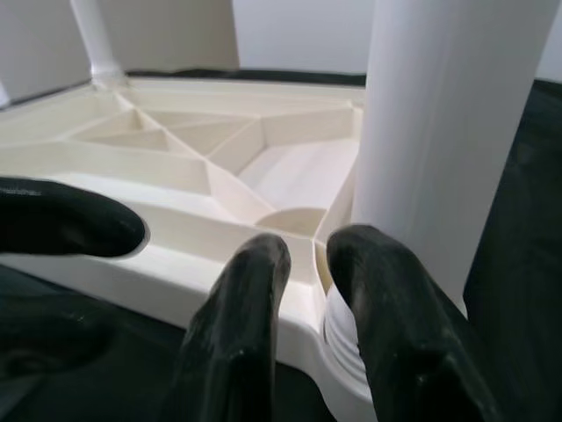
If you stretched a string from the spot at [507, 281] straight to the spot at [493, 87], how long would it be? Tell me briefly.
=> 19.4 centimetres
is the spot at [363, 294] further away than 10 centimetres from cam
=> no
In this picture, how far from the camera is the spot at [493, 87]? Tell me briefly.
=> Maybe 7.5 centimetres.
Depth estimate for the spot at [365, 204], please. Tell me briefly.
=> 9.7 centimetres or so.
